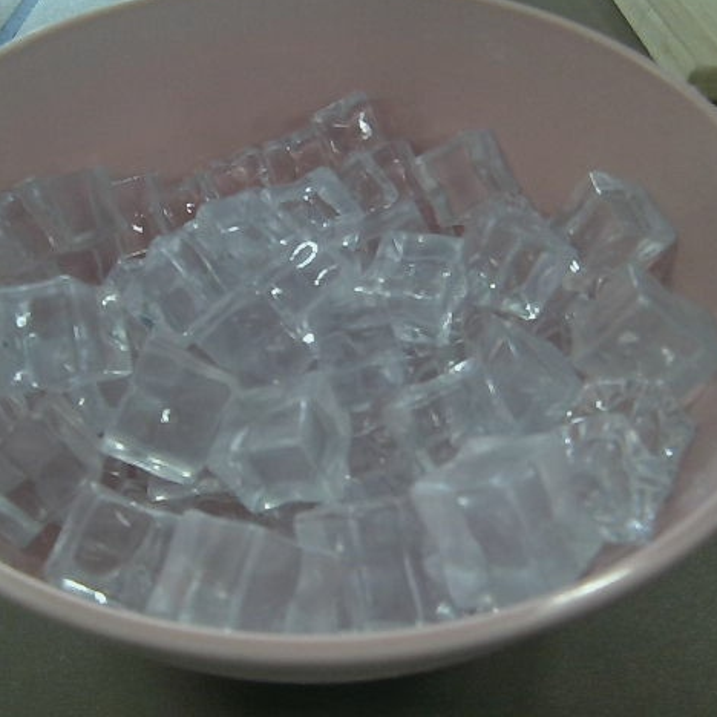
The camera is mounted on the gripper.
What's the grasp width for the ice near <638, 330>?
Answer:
Roughly 2.2 cm.
